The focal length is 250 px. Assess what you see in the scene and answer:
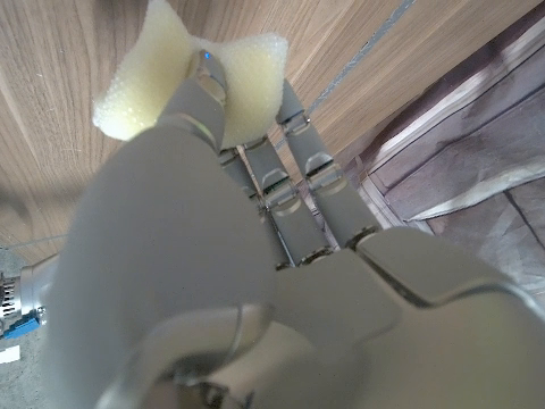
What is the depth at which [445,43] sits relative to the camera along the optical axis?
1.301 ft

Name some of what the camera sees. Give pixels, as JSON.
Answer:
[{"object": "sponge", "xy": [144, 80]}]

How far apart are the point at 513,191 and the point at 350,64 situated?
0.352 metres

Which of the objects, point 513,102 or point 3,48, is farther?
point 513,102

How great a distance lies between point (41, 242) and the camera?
477 mm

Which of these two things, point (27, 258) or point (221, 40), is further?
point (27, 258)

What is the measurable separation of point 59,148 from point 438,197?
2.146 feet

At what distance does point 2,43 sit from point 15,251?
0.489 m

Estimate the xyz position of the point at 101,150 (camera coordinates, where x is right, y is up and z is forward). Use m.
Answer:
(-0.213, 0.062, 0.304)

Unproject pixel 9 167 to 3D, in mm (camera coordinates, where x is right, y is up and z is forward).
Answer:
(-294, 38, 266)

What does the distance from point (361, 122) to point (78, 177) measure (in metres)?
0.527

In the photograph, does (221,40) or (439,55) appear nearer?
(221,40)

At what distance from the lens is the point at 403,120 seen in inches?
21.73

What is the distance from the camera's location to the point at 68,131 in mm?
254

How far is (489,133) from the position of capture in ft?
1.599

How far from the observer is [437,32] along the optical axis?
359 mm

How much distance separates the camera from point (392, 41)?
1.109 ft

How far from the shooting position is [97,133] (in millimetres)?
274
